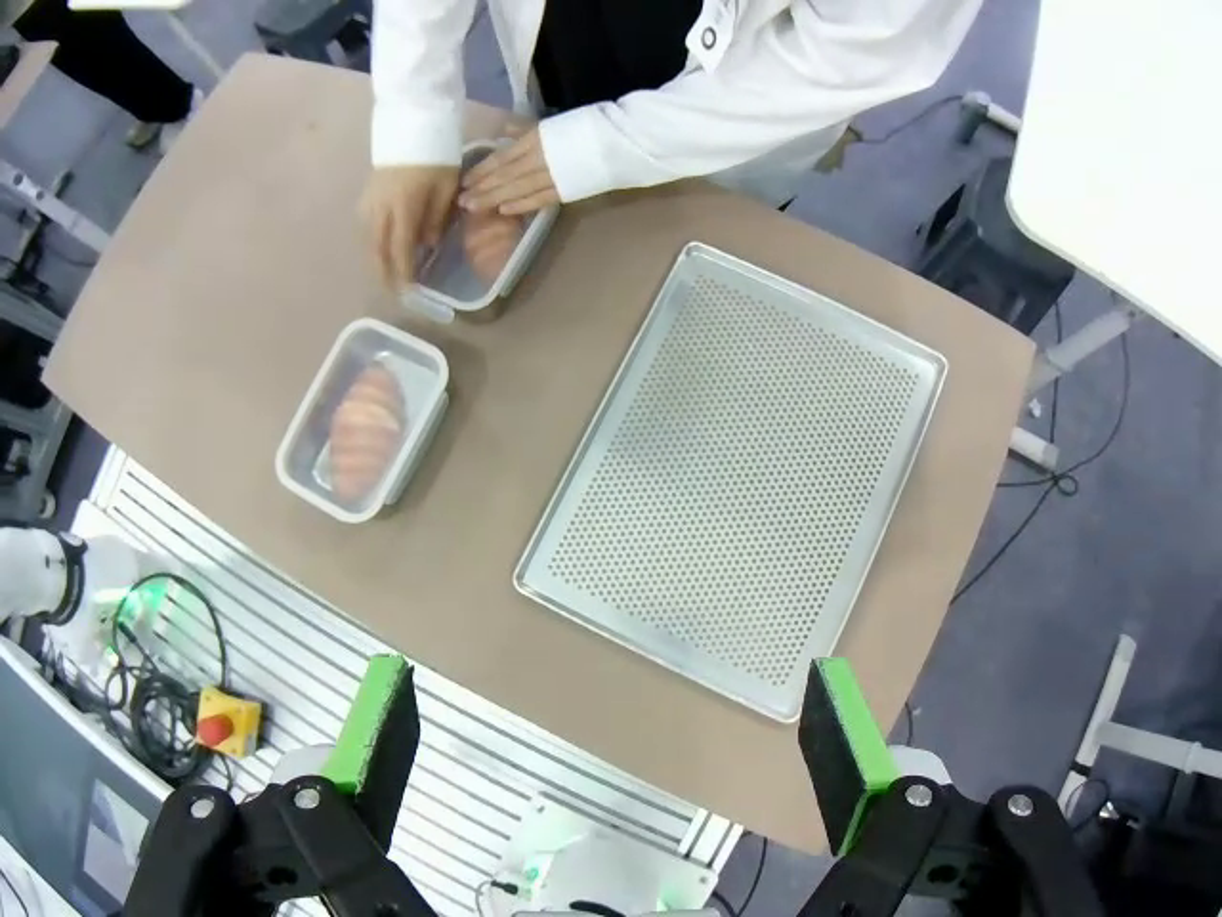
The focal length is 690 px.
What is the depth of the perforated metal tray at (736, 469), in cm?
68.8
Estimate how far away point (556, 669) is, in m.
0.655
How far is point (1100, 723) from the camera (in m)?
1.367
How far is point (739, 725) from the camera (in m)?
0.631
